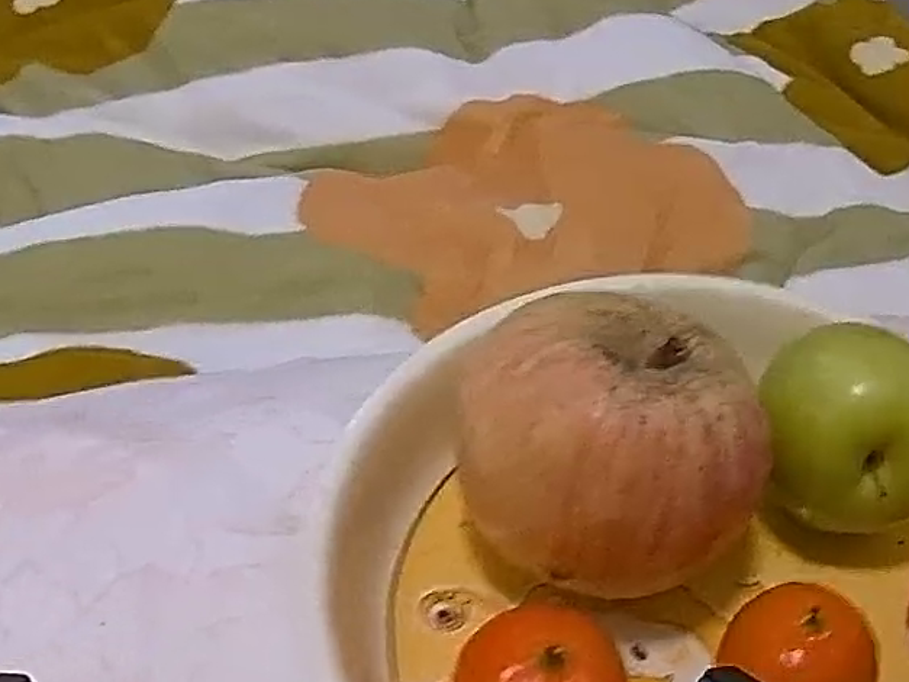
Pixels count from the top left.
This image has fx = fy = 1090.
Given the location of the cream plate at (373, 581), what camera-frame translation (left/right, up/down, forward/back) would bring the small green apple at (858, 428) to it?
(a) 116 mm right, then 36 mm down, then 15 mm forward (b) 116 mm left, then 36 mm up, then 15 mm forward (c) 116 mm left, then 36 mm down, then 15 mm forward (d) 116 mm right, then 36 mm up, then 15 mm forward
c
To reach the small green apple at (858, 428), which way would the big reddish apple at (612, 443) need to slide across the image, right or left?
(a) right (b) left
a
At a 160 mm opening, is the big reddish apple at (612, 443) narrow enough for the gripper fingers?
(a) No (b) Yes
b
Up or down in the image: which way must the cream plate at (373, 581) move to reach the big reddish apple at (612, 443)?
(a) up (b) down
a
